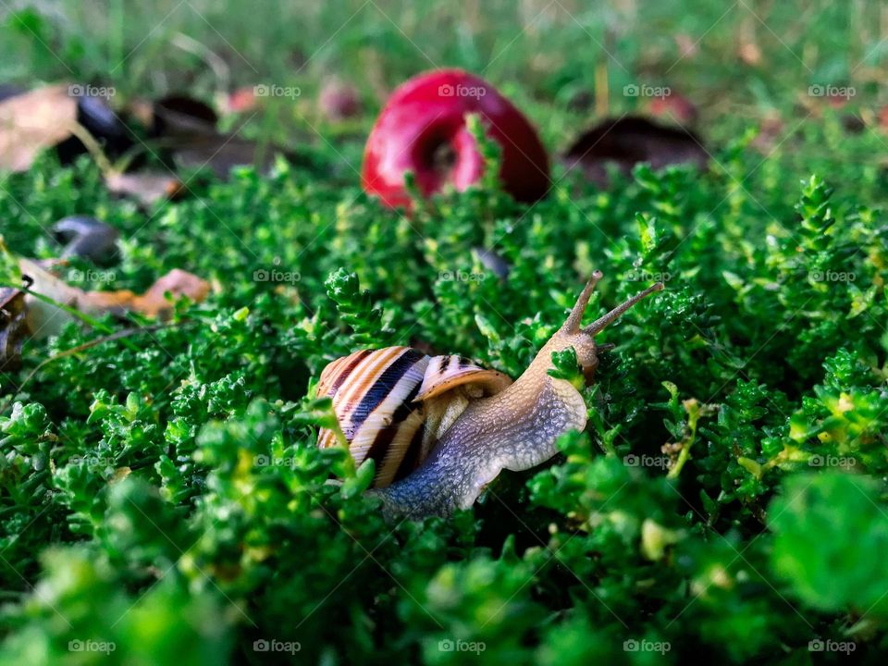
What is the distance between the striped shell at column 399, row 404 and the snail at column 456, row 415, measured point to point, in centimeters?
0.8
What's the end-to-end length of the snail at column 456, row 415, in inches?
1.7
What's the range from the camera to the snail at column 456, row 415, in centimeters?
13.5
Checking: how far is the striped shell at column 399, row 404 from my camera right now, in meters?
0.130
